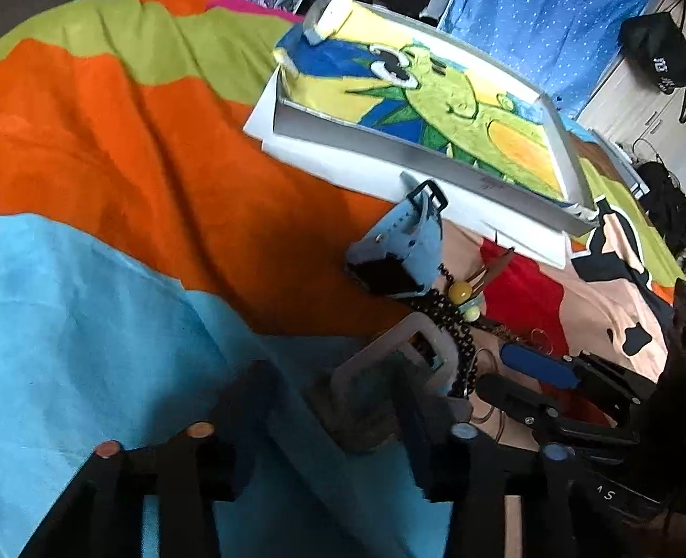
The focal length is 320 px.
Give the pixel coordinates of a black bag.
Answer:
(664,57)

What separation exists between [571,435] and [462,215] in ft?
0.658

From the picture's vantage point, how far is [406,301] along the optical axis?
18.6 centimetres

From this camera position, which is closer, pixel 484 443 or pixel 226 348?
pixel 484 443

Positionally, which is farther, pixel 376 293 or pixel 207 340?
pixel 376 293

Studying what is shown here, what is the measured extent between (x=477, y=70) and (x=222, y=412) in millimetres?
478

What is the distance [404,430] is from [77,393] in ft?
0.361

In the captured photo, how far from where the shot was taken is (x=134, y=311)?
0.359 ft

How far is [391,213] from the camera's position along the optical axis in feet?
0.670

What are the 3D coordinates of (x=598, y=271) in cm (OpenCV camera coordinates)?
(37.3, -1.3, 36.1)

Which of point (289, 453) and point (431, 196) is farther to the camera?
point (431, 196)

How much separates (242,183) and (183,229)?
5.5 cm

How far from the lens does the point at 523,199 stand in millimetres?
254

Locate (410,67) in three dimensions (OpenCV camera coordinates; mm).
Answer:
(80, -244, 309)

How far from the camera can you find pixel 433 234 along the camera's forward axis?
17.7 centimetres

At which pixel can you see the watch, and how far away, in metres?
[396, 258], 0.163 metres

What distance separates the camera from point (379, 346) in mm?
124

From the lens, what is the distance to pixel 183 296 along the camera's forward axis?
0.125 metres

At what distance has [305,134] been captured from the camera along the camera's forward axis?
8.68 inches
